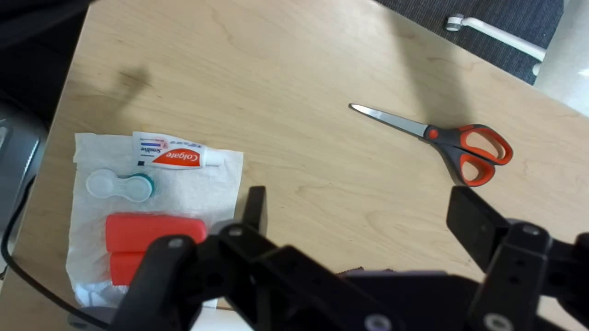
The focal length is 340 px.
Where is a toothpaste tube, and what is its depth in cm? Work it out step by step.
Location: (166, 152)
Edge pixels: (133, 147), (222, 158)
Apparent size = sqrt((222 - 133)^2 + (158 - 147)^2) = 90 px
Real size ≈ 9.6 cm
Distance = focal length * real size / apparent size = 340 * 9.6 / 90 = 36.3 cm
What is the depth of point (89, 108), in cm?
35.6
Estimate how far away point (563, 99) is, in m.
0.753
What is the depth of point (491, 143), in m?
0.421
